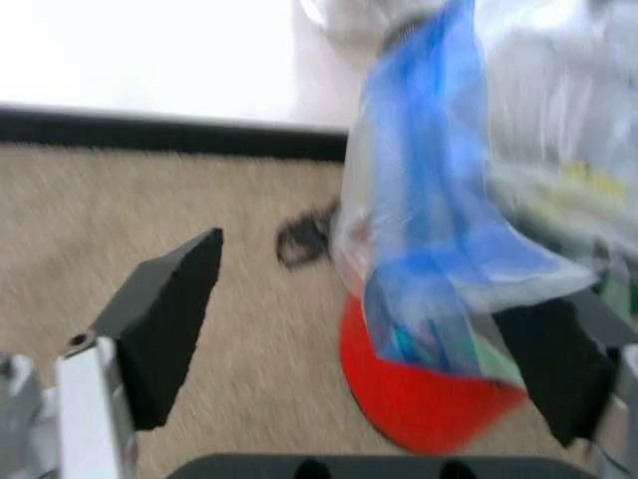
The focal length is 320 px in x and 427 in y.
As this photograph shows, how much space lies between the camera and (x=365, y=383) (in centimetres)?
33.1

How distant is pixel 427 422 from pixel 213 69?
432 millimetres

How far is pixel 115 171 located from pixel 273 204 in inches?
9.50

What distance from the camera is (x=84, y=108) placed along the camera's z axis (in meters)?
0.47

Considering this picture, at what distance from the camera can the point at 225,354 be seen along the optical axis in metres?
0.37

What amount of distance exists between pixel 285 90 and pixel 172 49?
16.1 cm

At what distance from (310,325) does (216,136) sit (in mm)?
280

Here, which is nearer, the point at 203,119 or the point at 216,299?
the point at 216,299

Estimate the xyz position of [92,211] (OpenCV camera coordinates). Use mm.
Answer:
(-309, -31, 442)

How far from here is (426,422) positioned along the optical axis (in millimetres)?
296

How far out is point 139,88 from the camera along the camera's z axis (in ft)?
1.52

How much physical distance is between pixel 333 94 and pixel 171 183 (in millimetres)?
270

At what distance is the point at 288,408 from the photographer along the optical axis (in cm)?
35.1

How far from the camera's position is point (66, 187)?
17.96 inches

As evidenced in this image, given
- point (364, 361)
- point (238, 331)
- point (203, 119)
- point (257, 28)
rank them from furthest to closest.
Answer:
point (203, 119) → point (257, 28) → point (238, 331) → point (364, 361)

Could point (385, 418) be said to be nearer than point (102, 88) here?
Yes

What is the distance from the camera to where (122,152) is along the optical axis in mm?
507

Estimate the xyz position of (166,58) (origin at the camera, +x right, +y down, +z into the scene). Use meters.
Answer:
(-0.209, -0.190, 0.448)

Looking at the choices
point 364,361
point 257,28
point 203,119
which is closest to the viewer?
point 364,361

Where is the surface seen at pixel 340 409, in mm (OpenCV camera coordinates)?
(26, 140, 360)

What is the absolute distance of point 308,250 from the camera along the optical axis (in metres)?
0.47

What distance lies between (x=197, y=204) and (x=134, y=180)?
10.2 centimetres
